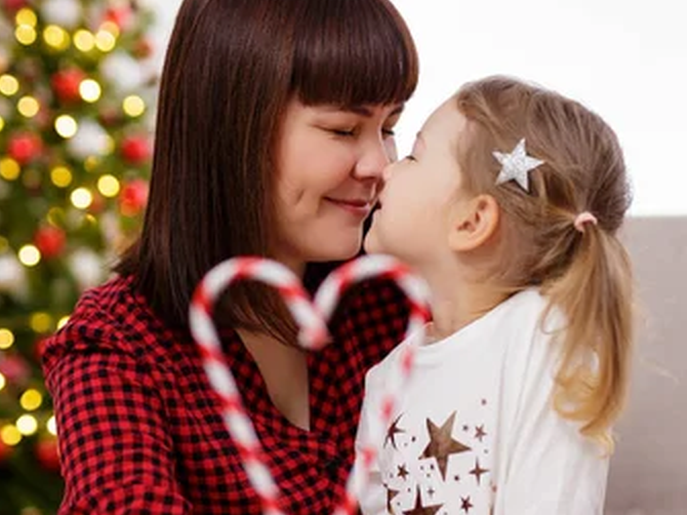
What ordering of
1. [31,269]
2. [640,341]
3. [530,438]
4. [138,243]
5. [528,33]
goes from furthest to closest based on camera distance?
[528,33], [31,269], [640,341], [138,243], [530,438]

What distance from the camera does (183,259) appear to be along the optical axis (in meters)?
1.51

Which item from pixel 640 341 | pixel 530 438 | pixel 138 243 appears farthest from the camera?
pixel 640 341

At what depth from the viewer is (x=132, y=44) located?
3.63 metres

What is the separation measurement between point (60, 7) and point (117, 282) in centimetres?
215

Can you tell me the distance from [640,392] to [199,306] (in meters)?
1.23

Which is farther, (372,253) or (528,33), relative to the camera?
(528,33)

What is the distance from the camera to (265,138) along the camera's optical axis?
1.50 m

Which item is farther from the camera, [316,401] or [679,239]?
[679,239]

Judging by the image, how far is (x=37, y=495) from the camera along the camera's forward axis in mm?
3476

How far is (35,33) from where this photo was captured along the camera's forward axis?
3560mm

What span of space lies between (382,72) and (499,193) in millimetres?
200

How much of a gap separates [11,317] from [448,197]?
7.25 feet

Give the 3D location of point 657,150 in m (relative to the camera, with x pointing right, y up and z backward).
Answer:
(0.98, 0.33, -4.05)

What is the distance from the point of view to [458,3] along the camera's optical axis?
4281 millimetres

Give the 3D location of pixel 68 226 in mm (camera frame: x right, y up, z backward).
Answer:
(-741, 83, -3511)

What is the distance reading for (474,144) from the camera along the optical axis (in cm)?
149

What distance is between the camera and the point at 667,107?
404 cm

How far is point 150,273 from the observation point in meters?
1.54

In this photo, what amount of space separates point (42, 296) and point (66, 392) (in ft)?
7.04

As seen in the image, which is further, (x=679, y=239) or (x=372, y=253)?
(x=679, y=239)

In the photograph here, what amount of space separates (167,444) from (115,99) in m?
2.33

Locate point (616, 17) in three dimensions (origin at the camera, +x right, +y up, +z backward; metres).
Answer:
(0.85, 0.75, -4.07)
